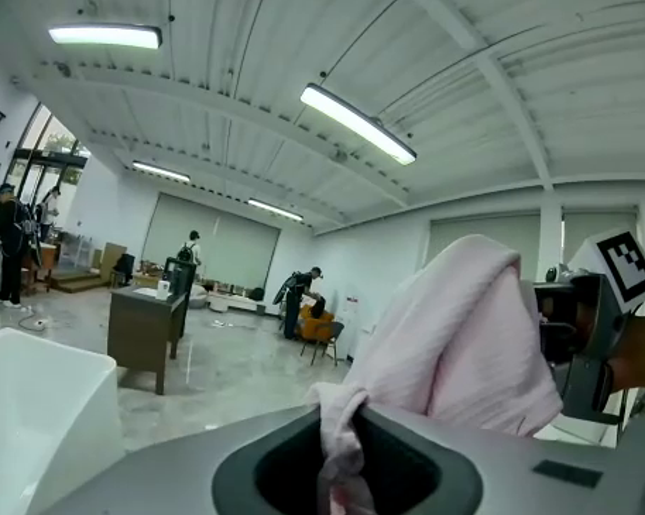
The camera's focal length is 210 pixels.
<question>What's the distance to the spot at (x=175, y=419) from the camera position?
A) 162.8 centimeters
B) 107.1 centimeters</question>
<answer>B) 107.1 centimeters</answer>
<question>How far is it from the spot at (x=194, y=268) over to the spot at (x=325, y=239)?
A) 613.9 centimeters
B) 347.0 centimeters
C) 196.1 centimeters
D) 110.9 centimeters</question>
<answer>B) 347.0 centimeters</answer>
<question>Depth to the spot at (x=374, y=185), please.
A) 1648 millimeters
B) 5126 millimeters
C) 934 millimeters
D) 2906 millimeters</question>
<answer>D) 2906 millimeters</answer>
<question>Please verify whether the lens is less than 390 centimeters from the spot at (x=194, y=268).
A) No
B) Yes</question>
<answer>B) Yes</answer>
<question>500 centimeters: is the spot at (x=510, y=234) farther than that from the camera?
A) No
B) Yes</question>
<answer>A) No</answer>
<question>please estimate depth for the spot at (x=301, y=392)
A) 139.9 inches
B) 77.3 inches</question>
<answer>B) 77.3 inches</answer>
